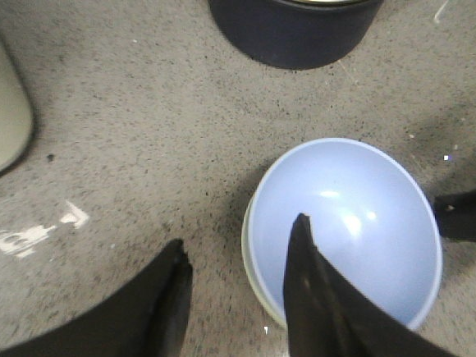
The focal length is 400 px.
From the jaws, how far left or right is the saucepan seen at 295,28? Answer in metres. 0.042 to the right
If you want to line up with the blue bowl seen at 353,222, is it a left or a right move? right
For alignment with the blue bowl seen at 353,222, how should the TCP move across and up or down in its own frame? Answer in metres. 0.087 to the right / 0.071 down
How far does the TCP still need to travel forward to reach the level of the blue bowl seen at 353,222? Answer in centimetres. 18.9
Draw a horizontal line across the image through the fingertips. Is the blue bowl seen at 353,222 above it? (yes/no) Yes
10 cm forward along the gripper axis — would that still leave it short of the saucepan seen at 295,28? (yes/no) Yes
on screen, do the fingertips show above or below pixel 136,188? Below
